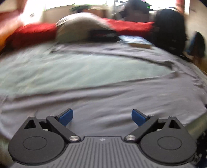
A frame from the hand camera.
Input: How far into the scene is the grey pants at (x=116, y=98), counting from the camera, in inches? A rough figure will do. Reply in plain English.
Output: Close to 8 inches.
Input: If you stretched a string from point (x=123, y=37) straight to point (x=102, y=88), how long would it be, in inches? A rough figure will do. Reply in plain English.
Output: About 22 inches apart.
Input: Estimate the distance between the camera and point (x=123, y=37). (in inches) A rough figure will do. Reply in plain English.
Output: 24 inches, roughly.
Input: Distance of point (x=182, y=112) from the lens, in inches? A rough figure will do. Reply in plain English.
Output: About 6 inches.
